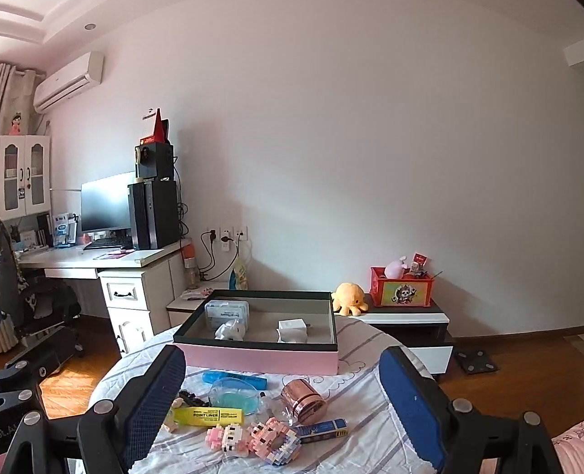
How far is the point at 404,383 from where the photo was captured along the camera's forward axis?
0.085 metres

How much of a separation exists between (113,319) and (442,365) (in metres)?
1.786

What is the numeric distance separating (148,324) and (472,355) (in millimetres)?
1962

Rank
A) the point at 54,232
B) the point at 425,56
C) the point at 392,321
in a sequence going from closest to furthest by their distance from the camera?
the point at 392,321 < the point at 425,56 < the point at 54,232

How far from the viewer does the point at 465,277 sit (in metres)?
1.541

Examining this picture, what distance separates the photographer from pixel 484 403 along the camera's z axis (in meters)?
1.025

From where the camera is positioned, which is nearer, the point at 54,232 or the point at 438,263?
the point at 438,263

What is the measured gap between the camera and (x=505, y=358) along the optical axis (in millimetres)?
1373

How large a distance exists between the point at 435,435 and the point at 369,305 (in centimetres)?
143.0

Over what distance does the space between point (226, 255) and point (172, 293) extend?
400 mm

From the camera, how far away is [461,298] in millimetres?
1561

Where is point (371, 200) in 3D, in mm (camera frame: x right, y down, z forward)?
(452, -214, 1548)

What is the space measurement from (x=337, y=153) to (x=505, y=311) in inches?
63.02

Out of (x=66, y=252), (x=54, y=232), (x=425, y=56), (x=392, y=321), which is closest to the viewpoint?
(x=392, y=321)

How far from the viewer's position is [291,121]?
1.531 metres

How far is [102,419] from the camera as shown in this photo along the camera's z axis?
0.054 m

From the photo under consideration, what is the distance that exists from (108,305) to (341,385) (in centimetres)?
133.4

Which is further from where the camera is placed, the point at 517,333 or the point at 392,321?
the point at 517,333

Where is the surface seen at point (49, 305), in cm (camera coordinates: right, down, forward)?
(-159.8, 38.7, 129.0)

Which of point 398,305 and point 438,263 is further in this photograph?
point 438,263

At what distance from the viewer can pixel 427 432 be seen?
0.063 metres

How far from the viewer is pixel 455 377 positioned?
128.9 cm

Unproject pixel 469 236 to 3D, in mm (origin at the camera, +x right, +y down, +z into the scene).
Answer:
(1109, -40, 1506)
